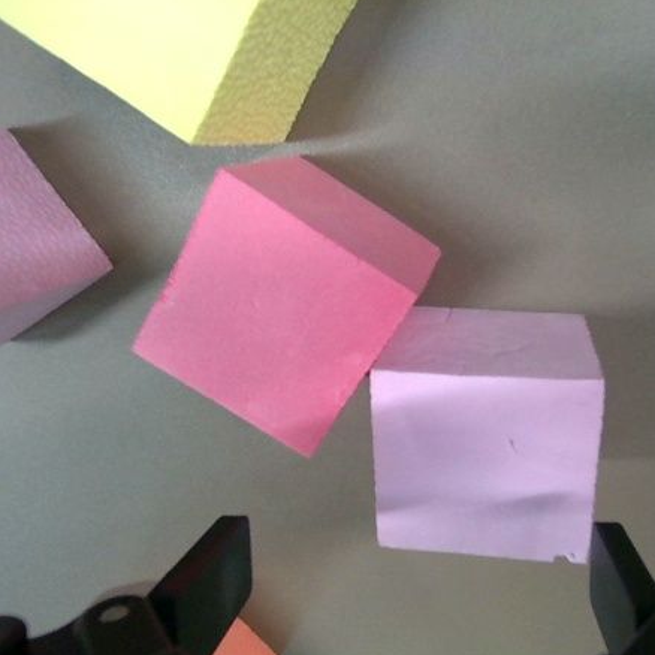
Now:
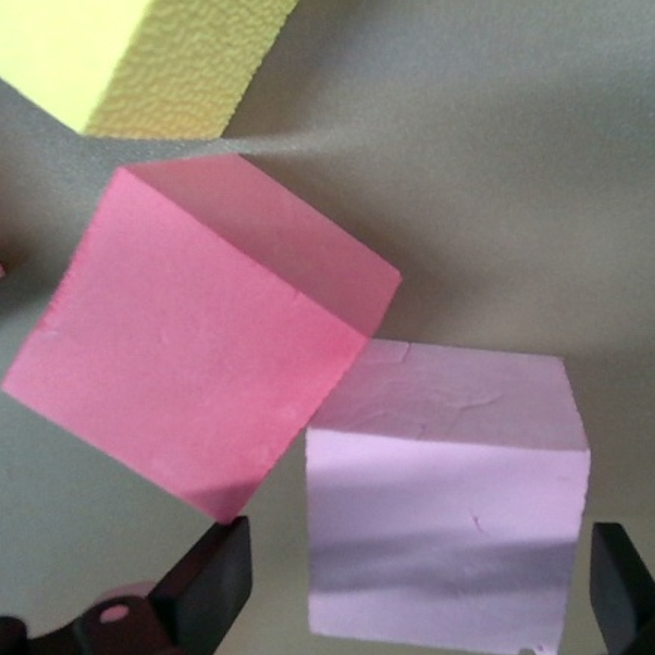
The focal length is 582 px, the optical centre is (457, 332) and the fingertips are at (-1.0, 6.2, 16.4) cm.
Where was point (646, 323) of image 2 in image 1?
out of view
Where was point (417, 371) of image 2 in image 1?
[458, 328]
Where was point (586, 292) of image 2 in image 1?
[602, 256]
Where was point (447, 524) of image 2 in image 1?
[488, 447]
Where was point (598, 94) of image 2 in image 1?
[603, 82]
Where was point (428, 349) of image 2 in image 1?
[466, 312]
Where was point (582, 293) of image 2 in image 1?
[598, 257]
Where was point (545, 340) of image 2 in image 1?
[567, 301]
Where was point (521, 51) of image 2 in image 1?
[533, 50]
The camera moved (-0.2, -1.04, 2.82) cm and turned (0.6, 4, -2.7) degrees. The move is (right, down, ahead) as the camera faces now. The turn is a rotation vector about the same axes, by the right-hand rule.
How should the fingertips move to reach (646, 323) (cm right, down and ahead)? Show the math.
Match in image 1: out of view, so can't triangulate
Depth: about 17.8 cm
Right of the camera = (x - centre x) * depth / focal length = (646 - 457) * 17.8 / 582 = 5.8 cm
Down from the camera = (y - centre y) * depth / focal length = (323 - 332) * 17.8 / 582 = -0.3 cm
From the fingertips = (right, down, depth) - fingertips = (5.8, -0.3, 17.8) - (-1.0, 6.2, 16.4) = (6.8, -6.5, 1.4) cm
Is that point where the fingertips would close? no
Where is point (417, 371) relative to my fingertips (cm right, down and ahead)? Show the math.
Match in image 1: (458, 328)
Lens distortion: small
Corrected for the turn = (458, 328) rotated by (-0.6, -4, 2.7) degrees = (417, 333)
Shift in y = 333 - 371 = -38 px
Pixels from centre = 333 - 332 = 1 px
Depth = (focal length * move down - pixels from centre * move ahead) / shift = (582 * (-1.04) - 1 * 2.82) / (-38) = (-605.28 - 2.82) / (-38) = -608.1 / (-38) = 16.0 cm
Right of the camera = (x - centre x) * depth / focal length = (417 - 457) * 16.0 / 582 = -1.1 cm
Down from the camera = (y - centre y) * depth / focal length = (371 - 332) * 16.0 / 582 = 1.1 cm
From the fingertips = (right, down, depth) - fingertips = (-1.1, 1.1, 16.0) - (-1.0, 6.2, 16.4) = (-0.1, -5.1, -0.4) cm
Is that point where the fingertips would close? no
